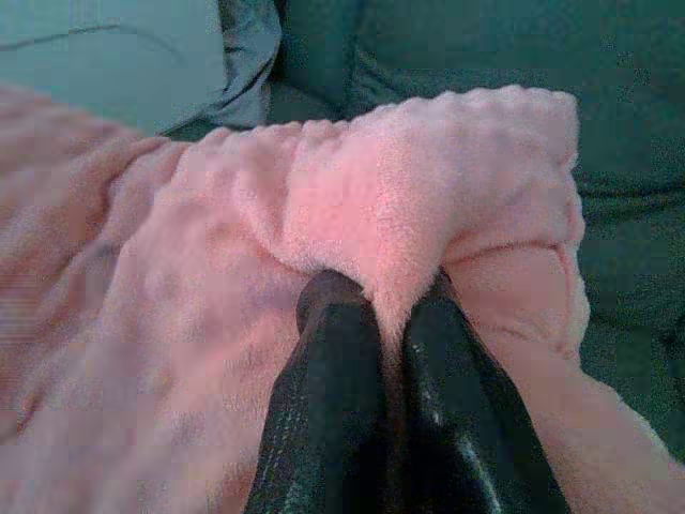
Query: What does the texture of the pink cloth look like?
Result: soft and fuzzy
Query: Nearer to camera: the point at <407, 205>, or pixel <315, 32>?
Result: point at <407, 205>
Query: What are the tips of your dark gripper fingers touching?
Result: a pink blanket
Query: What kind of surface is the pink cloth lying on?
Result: It is lying on a dark green, cushioned surface that looks like a couch.
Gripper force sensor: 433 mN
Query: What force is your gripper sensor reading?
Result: 433 mN
